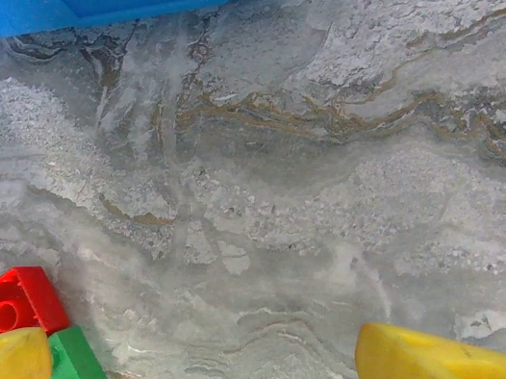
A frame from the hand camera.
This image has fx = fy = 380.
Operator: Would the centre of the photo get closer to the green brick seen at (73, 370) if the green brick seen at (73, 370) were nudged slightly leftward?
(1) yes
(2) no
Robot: (2)
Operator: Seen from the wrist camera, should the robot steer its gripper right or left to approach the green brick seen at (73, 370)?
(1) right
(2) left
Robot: (2)
